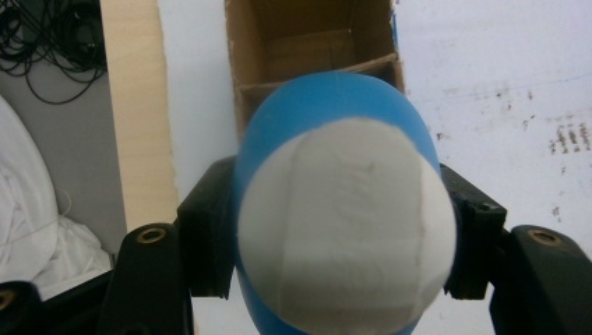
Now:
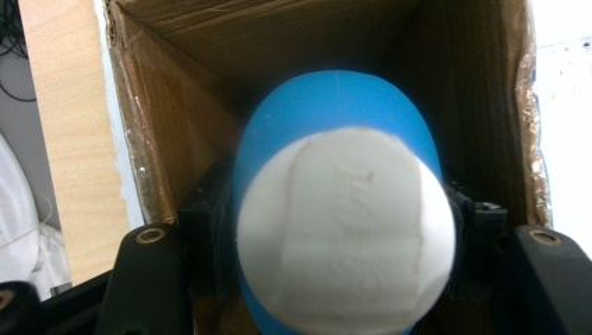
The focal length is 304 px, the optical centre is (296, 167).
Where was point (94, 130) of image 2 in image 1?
[155, 136]
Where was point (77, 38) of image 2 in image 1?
[147, 69]
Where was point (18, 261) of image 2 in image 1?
[38, 250]
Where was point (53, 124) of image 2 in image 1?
[124, 131]
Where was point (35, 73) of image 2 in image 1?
[113, 92]
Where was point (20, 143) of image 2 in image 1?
[45, 141]
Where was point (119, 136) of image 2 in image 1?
[176, 140]
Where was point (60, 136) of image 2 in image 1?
[129, 139]
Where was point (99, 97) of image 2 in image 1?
[161, 112]
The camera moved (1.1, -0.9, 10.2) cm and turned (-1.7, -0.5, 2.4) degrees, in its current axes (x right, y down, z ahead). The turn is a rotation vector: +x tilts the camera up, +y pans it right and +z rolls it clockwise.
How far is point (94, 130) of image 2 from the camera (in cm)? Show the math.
Same point in image 1: (155, 136)
Lens distortion: small
Without the rotation = (155, 136) rotated by (1.7, 0.5, -2.4) degrees = (156, 133)
Parallax in x = 156 − 94 = 62 px
Pixels from centre = 156 − 296 = -140 px
Depth = (focal length × move right − pixels from centre × move ahead) ÷ parallax = (304 × 1.1 − (-140) × 10.2) ÷ 62 = (334.4 − (-1428)) ÷ 62 = 1762.4 ÷ 62 = 28.4 cm
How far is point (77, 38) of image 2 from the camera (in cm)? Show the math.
Same point in image 1: (147, 69)
Lens distortion: small
Without the rotation = (147, 69) rotated by (1.7, 0.5, -2.4) degrees = (145, 66)
Parallax in x = 145 − 77 = 68 px
Pixels from centre = 145 − 296 = -151 px
Depth = (focal length × move right − pixels from centre × move ahead) ÷ parallax = (304 × 1.1 − (-151) × 10.2) ÷ 68 = (334.4 − (-1540.2)) ÷ 68 = 1874.6 ÷ 68 = 27.6 cm
